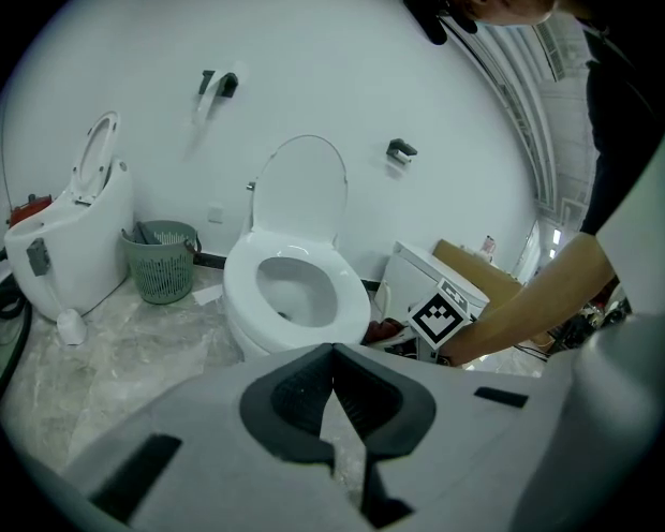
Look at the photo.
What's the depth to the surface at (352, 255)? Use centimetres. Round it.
Approximately 120 centimetres.
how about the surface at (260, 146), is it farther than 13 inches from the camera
yes
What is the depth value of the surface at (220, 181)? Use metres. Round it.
About 0.72 metres from the camera.
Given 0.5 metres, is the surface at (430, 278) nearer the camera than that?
no
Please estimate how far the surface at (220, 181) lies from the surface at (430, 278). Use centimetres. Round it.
Looks like 128 centimetres.
